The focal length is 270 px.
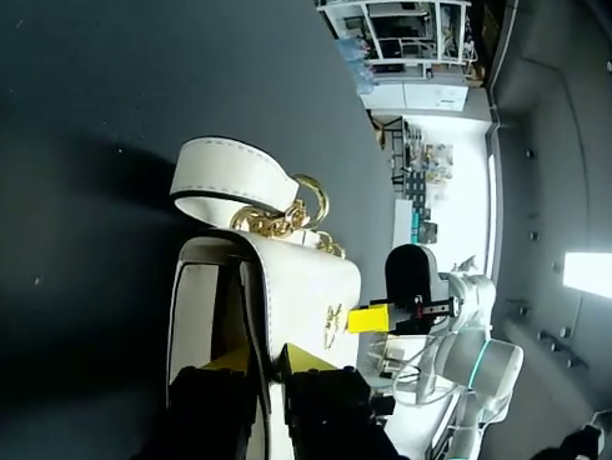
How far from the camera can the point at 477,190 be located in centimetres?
454.1

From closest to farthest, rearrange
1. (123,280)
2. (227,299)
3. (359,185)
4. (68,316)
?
(68,316) < (123,280) < (227,299) < (359,185)

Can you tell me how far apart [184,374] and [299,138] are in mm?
214

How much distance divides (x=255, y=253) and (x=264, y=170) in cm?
3.3

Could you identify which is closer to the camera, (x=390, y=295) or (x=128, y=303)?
(x=128, y=303)

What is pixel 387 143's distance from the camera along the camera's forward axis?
512.6cm

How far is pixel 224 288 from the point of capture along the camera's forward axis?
108 millimetres

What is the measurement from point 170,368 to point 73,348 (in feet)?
0.165

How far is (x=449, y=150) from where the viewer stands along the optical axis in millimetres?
4750

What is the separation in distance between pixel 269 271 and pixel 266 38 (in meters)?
0.190

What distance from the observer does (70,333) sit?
0.062m

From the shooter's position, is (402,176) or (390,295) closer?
(390,295)

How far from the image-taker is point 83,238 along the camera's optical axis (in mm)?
70

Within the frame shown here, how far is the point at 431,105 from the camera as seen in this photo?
172.92 inches

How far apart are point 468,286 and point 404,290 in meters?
0.128

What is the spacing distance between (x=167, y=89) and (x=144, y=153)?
36 mm

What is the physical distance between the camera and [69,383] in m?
0.057

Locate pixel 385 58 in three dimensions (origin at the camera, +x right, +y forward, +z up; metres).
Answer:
(1.311, 3.336, 2.648)

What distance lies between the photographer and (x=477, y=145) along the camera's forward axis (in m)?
4.519

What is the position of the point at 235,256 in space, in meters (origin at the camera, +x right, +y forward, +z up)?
(-0.029, 0.106, -0.011)

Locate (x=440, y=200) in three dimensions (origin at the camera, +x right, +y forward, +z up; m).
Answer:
(2.704, 4.810, 0.625)

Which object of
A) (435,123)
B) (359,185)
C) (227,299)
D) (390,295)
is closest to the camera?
(227,299)
